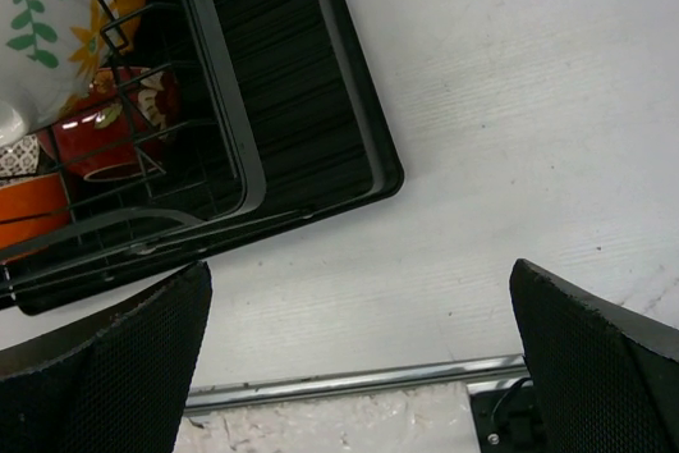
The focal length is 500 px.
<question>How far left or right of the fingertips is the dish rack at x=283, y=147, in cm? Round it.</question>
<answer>Left by 7cm</answer>
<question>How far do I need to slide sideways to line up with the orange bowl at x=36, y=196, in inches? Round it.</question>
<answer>Left by 10in</answer>
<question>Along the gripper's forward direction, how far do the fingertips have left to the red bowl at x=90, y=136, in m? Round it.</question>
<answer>About 0.18m</answer>
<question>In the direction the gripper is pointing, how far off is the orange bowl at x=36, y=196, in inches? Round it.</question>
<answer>About 7in</answer>
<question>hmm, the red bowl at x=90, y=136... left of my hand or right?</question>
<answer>Left</answer>
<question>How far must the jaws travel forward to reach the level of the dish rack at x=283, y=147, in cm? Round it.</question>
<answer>About 24cm</answer>
